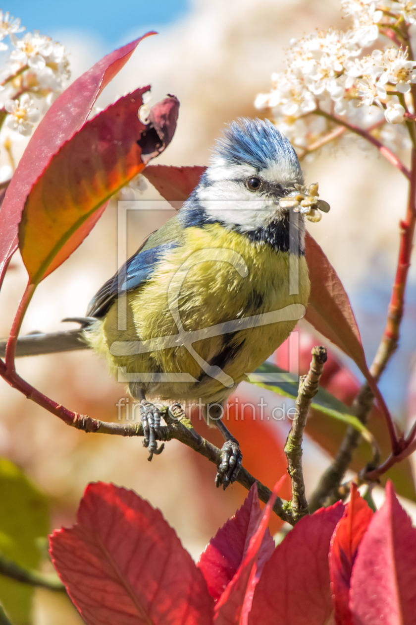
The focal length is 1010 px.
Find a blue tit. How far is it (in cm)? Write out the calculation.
Position in the image: (209, 286)
Endpoints: (149, 459), (277, 131)
Size in the image = sqrt((277 - 149)^2 + (459 - 131)^2) = 352 px
True size ≈ 10.5 cm
Distance = focal length * true size / size in the image = 1010 * 10.5 / 352 = 30.1 cm
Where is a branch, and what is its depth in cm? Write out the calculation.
Position in the image: (298, 431)
Endpoints: (294, 521), (314, 347)
Size in the image = sqrt((314 - 294)^2 + (521 - 347)^2) = 175 px
True size ≈ 3.9 cm
Distance = focal length * true size / size in the image = 1010 * 3.9 / 175 = 22.5 cm
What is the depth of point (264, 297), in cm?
28.8
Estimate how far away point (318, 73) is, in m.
0.28
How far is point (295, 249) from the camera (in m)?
0.30
